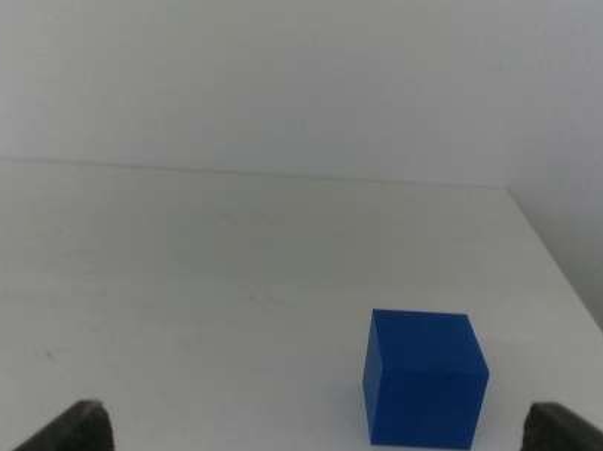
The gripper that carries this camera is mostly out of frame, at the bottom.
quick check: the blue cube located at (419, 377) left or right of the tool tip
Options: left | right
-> right
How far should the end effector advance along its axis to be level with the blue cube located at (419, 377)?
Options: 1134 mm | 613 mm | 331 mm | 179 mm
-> 179 mm
